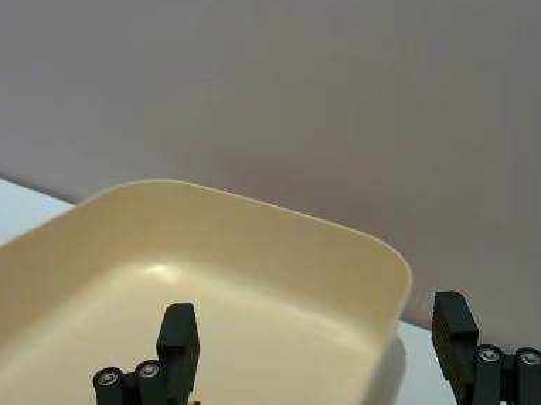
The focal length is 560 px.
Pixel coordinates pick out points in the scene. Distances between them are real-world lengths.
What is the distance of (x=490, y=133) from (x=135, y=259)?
0.293 m

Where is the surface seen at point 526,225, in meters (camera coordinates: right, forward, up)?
(0.176, 0.372, -0.016)

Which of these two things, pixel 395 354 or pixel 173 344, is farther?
pixel 395 354

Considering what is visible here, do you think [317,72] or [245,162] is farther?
[245,162]

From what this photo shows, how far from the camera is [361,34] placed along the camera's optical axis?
367 millimetres

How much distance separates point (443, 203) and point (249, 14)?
19.3 cm

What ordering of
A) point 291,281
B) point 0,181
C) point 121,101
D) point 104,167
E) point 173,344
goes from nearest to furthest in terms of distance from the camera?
1. point 173,344
2. point 291,281
3. point 121,101
4. point 104,167
5. point 0,181

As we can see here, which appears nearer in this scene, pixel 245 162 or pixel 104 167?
pixel 245 162

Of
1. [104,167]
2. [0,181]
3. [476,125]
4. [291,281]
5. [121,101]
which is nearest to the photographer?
[476,125]

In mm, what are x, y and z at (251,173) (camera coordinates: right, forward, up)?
(-15, 455, 24)

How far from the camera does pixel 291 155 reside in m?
0.431

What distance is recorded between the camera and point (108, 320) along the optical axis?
41.9 cm

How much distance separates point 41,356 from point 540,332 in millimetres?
355

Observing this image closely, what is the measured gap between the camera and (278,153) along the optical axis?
0.435 m

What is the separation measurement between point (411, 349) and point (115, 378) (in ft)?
0.981

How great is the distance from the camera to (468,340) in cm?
15.8

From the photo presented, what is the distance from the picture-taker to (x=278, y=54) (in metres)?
0.400

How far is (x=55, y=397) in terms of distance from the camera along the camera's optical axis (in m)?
0.360

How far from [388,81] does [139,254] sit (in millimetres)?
244

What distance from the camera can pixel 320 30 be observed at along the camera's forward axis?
37.9 cm

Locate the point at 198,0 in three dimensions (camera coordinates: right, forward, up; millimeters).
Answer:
(-52, 411, 149)

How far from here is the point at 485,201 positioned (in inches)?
14.88

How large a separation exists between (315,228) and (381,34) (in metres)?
0.142
